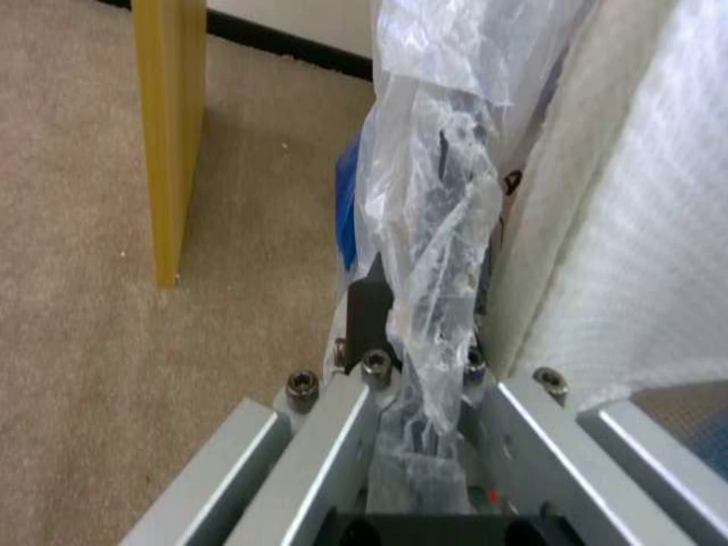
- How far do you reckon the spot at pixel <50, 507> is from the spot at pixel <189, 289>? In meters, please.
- 0.265 m or so.
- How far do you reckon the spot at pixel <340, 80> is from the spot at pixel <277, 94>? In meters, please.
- 0.231 m or so.
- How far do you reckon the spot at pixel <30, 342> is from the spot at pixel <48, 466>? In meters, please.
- 0.137 m or so.
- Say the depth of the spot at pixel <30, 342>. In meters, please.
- About 0.476 m.
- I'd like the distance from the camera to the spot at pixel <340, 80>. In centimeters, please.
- I'd estimate 109.8 cm.
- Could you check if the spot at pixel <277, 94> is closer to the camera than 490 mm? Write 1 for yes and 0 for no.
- 0
